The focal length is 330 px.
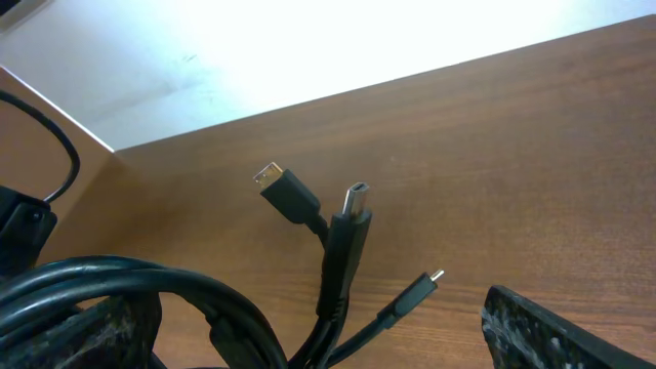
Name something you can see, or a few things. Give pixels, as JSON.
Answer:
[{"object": "plugs", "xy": [353, 209]}]

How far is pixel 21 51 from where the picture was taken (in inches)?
30.17

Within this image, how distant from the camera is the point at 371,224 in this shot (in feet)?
1.469

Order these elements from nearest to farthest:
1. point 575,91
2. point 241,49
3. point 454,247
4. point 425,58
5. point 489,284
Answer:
1. point 489,284
2. point 454,247
3. point 575,91
4. point 425,58
5. point 241,49

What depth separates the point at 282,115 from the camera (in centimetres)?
71.9

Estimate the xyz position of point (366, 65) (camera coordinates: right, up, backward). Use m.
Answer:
(0.075, 0.216, -0.609)

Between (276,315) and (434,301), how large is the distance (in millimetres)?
199

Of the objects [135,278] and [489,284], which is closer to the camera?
[135,278]

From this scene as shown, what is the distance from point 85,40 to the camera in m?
0.701

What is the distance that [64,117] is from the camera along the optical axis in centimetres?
93.0

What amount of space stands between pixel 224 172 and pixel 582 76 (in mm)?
614

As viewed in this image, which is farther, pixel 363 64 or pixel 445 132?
pixel 363 64

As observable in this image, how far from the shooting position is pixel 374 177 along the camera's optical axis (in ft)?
1.628

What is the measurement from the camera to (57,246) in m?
0.819

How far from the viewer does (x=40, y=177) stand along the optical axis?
870mm

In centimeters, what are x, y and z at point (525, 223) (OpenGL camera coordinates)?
(21.8, -4.5, -36.0)

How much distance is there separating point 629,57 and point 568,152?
0.170m

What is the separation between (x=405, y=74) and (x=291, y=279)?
1.353ft
